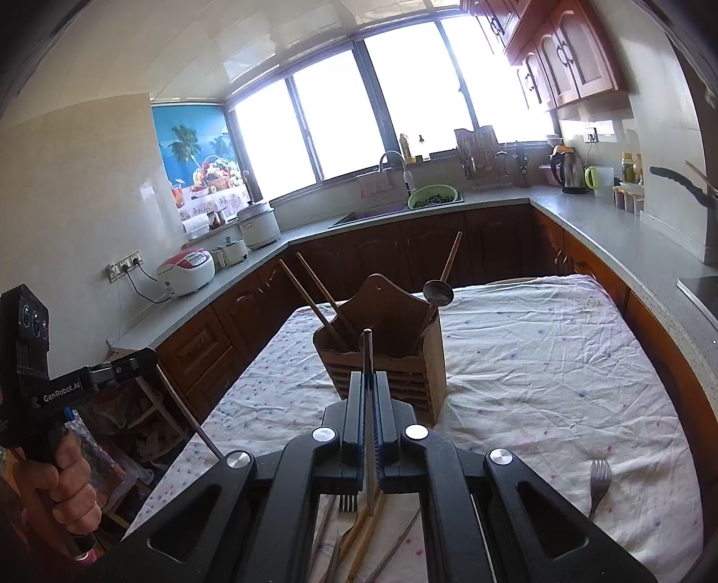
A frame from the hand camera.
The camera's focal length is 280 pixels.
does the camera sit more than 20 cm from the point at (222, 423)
yes

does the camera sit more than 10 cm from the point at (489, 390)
yes

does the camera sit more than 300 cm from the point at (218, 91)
no

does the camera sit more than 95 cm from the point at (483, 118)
yes

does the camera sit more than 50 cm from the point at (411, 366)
no

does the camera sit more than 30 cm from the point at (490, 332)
yes

